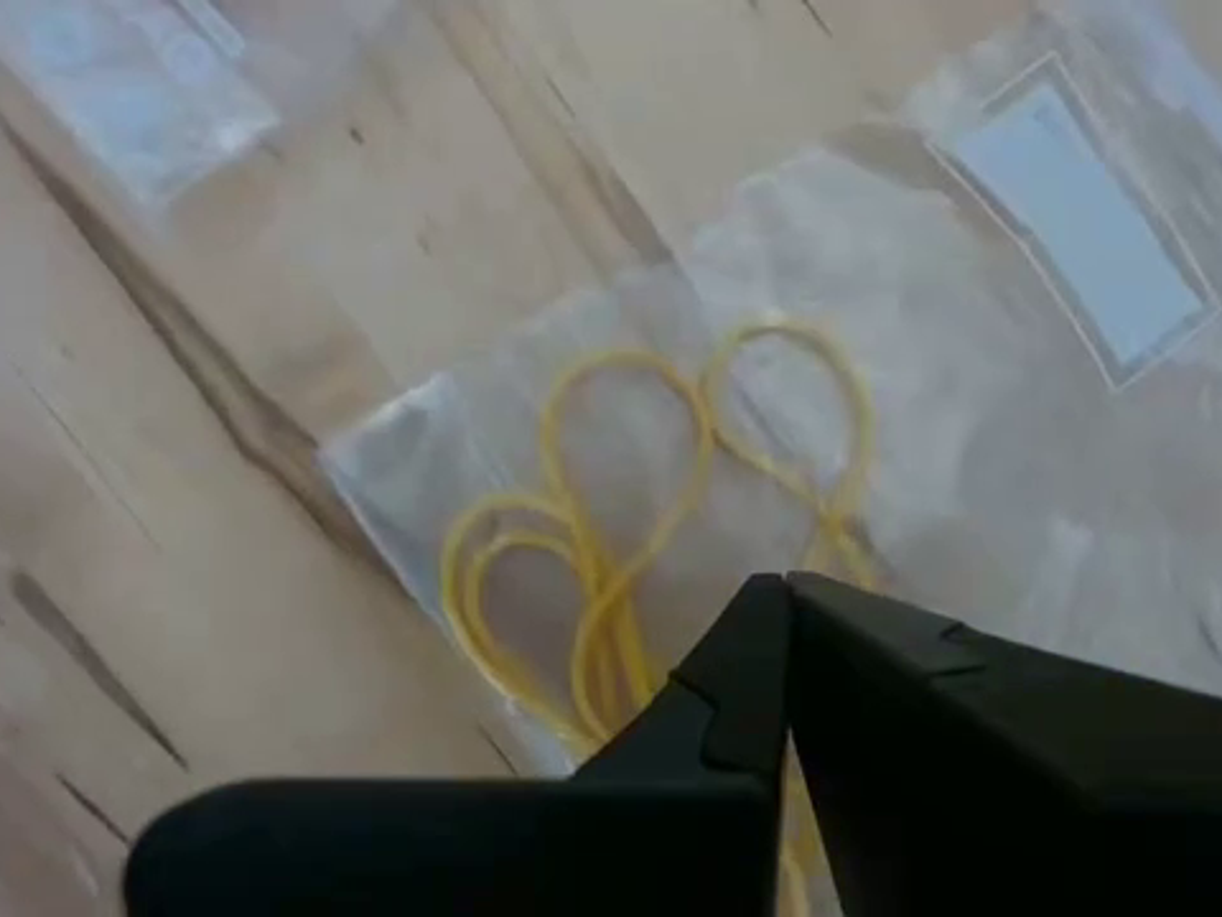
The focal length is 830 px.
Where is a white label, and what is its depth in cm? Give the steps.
Location: (1029, 154)
Endpoints: (999, 113), (1163, 347)
Span in the image = √((1163 − 999)² + (347 − 113)²) = 286 px
Physical span ≈ 4.8 cm
Distance from the camera = focal length × physical span ÷ span in the image = 830 × 4.8 ÷ 286 = 13.9 cm
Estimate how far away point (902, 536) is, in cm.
13.1
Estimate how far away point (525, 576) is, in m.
0.124
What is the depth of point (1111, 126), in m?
0.138
